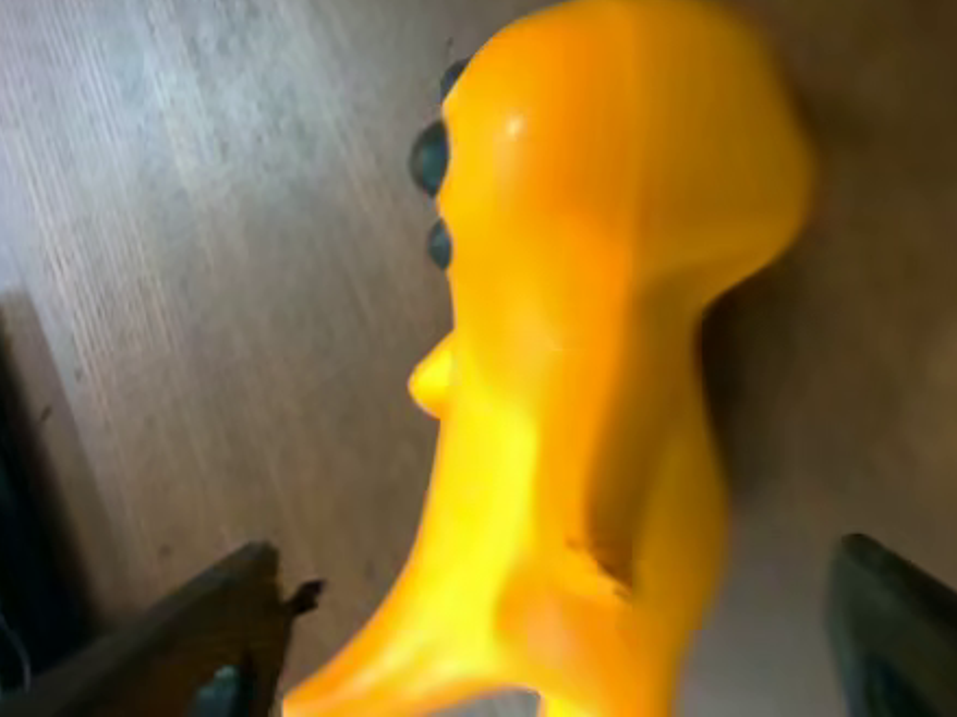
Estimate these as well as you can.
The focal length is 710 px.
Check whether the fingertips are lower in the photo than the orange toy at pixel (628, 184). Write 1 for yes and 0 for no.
1
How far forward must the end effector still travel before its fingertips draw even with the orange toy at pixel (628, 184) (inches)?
1.3
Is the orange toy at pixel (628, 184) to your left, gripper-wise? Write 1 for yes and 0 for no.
0
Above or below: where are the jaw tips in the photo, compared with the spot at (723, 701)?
above
